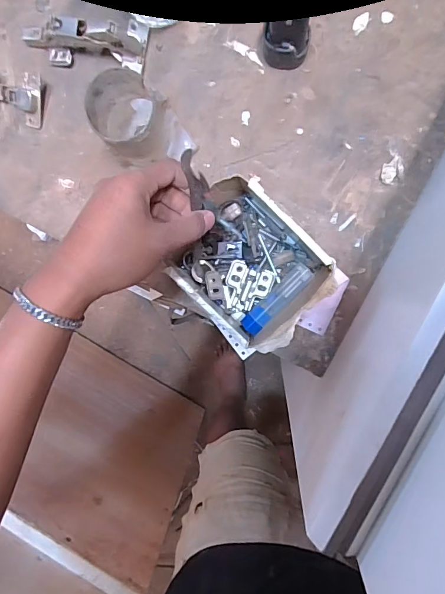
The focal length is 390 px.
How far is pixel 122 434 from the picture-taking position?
84.8 centimetres

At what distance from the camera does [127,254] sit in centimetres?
29.0

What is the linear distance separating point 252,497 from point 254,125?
0.47 metres

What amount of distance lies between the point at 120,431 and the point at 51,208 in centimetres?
54.6

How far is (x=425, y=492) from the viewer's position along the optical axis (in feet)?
0.78

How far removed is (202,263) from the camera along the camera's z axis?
0.45 meters

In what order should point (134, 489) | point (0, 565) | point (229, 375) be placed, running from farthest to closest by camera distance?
1. point (229, 375)
2. point (134, 489)
3. point (0, 565)

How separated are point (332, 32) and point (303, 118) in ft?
0.34

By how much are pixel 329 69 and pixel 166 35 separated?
19.7 centimetres

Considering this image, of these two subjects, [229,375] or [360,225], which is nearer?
[360,225]

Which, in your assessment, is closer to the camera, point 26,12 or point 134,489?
point 26,12

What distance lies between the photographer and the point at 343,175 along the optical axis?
0.46 metres

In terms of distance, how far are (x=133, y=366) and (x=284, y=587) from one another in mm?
1038

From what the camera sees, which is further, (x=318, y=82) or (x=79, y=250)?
(x=318, y=82)

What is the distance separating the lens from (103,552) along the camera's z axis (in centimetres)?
50.0

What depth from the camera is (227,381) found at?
4.281ft

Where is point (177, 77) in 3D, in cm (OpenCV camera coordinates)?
(-5.4, -26.2, 46.0)

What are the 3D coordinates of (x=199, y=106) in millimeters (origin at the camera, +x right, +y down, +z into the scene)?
(-27, -227, 462)

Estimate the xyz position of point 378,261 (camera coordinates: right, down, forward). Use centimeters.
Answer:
(18.3, -4.2, 45.4)

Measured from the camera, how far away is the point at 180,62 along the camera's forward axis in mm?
461

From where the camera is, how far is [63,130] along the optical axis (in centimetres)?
48.5

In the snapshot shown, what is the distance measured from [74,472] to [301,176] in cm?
56.5

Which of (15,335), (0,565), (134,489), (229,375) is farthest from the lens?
(229,375)
